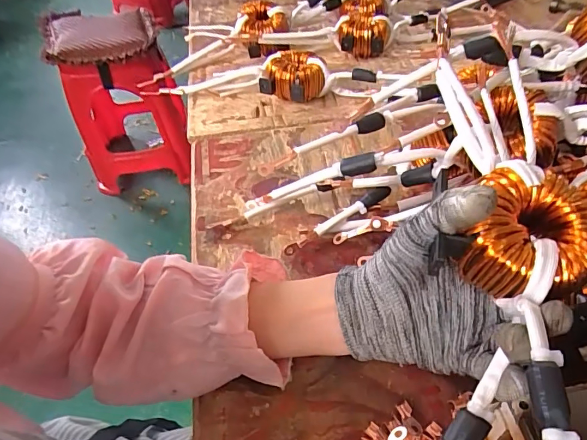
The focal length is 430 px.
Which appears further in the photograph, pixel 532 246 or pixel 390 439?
pixel 390 439

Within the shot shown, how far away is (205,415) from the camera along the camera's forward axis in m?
0.314

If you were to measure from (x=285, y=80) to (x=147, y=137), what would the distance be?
1398 mm

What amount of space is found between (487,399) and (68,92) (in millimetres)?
1481

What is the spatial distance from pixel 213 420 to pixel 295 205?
9.25 inches

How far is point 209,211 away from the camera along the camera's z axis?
473 millimetres

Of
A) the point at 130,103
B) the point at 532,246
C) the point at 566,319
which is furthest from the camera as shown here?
the point at 130,103

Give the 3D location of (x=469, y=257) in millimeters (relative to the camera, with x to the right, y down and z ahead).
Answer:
(99, 21, 229)

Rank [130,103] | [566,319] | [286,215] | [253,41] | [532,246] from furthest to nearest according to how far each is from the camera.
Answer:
1. [130,103]
2. [253,41]
3. [286,215]
4. [532,246]
5. [566,319]

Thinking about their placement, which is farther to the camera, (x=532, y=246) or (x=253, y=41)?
(x=253, y=41)

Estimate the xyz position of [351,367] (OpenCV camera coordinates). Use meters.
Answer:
(0.047, 0.119, 0.331)

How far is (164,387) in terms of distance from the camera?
308 mm

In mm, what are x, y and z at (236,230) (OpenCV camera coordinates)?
(-56, 12, 450)

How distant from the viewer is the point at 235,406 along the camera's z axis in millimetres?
316

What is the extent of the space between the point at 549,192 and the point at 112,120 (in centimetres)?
184.0

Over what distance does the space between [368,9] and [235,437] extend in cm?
67.2

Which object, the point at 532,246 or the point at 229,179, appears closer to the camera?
the point at 532,246

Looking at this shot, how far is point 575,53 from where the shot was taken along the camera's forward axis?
1.086 ft

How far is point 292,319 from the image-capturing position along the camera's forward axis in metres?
0.288

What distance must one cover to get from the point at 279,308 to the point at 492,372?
142 mm

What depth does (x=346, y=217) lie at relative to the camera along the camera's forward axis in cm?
42.2

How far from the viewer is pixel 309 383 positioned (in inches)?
12.76

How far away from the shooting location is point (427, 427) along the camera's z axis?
0.945 ft
